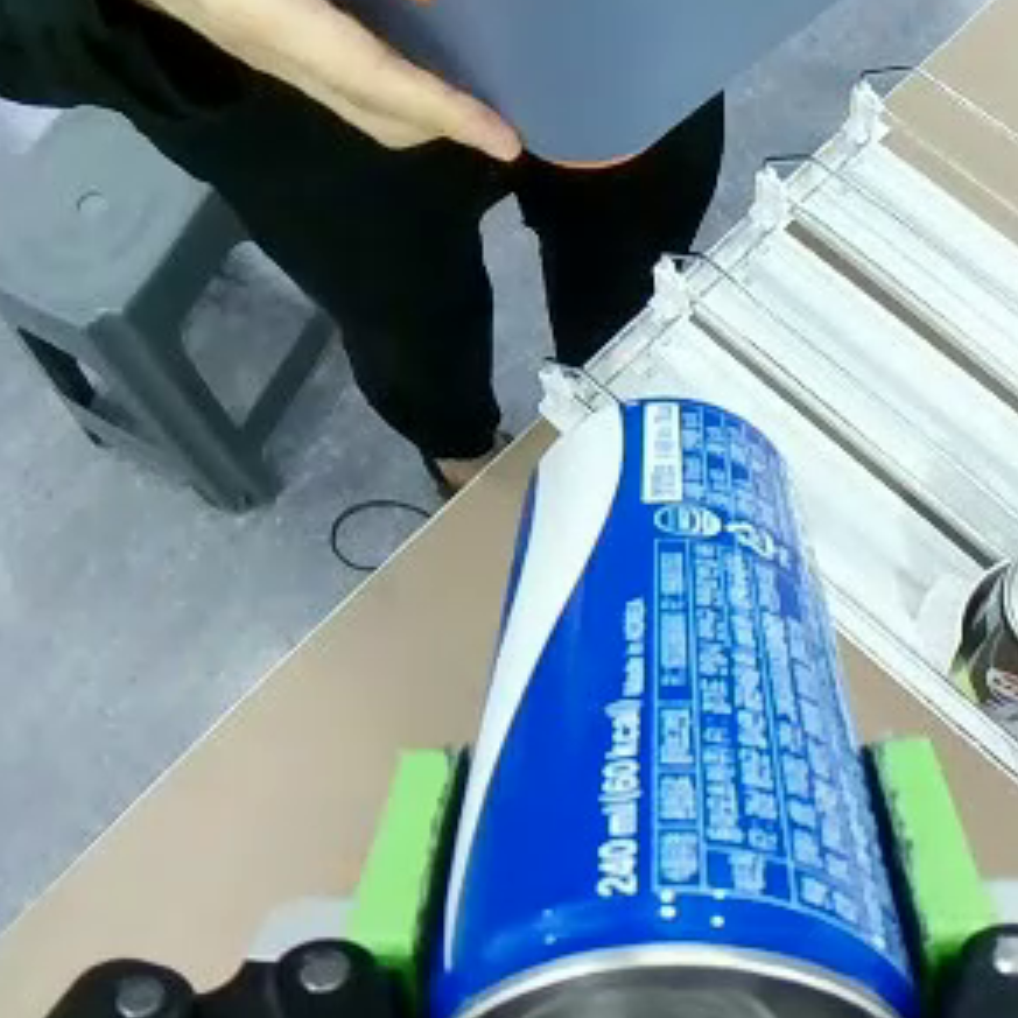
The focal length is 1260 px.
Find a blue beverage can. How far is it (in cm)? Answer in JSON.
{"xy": [673, 991], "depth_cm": 9.8}
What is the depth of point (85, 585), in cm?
151.7
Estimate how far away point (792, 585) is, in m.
0.16
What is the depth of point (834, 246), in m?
0.64
